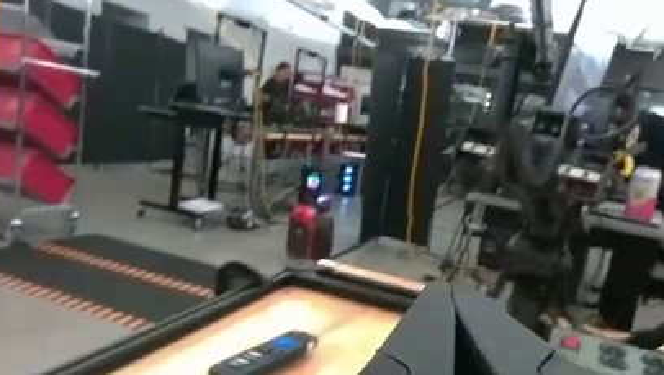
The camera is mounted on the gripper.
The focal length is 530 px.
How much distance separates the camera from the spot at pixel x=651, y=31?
4.64m

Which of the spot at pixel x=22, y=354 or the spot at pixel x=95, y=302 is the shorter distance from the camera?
The spot at pixel x=22, y=354

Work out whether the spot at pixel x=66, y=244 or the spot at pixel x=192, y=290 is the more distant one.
The spot at pixel x=66, y=244

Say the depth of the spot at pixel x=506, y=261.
0.72m

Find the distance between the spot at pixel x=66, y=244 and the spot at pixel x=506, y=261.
3.88m

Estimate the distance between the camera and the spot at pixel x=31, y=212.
4.13m

